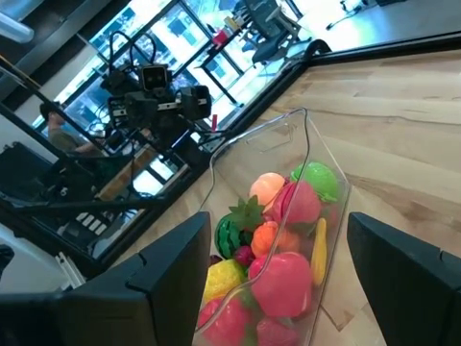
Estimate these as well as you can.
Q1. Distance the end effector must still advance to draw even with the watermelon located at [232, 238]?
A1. approximately 19.0 centimeters

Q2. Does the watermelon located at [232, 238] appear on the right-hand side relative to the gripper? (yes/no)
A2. no

